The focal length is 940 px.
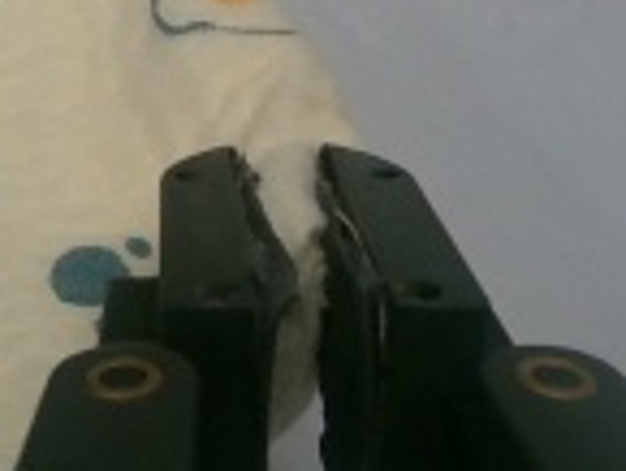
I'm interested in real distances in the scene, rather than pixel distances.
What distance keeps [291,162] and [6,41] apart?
0.07 meters

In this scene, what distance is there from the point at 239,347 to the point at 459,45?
0.12m

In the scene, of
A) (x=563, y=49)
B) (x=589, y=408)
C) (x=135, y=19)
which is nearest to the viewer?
(x=589, y=408)

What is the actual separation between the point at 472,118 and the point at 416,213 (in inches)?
3.47

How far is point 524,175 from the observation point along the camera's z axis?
0.565 ft

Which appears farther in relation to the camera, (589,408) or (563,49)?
(563,49)

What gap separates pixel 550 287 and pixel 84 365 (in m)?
0.11

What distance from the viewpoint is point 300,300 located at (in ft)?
0.32

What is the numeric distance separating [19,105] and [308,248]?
0.233 feet

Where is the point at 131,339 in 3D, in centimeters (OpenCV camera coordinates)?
(-1.6, 0.9, 8.3)

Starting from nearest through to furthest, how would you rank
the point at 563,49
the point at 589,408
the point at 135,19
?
the point at 589,408 → the point at 135,19 → the point at 563,49

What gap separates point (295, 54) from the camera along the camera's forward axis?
0.13 m

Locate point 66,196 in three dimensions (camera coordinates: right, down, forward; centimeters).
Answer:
(-3.6, -0.6, 13.5)

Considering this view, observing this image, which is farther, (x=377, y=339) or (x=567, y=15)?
(x=567, y=15)

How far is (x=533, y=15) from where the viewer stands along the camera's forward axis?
0.604 ft

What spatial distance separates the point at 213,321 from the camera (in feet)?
0.26

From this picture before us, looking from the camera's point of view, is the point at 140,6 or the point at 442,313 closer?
the point at 442,313

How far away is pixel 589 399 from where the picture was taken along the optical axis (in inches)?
2.82

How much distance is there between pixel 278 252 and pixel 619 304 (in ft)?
0.27

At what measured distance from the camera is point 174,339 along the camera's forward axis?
7.8 centimetres

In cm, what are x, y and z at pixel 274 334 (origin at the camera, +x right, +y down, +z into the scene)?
(-0.4, 0.9, 9.2)

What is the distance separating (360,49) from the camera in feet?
0.61

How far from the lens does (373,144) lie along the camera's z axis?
0.581 feet
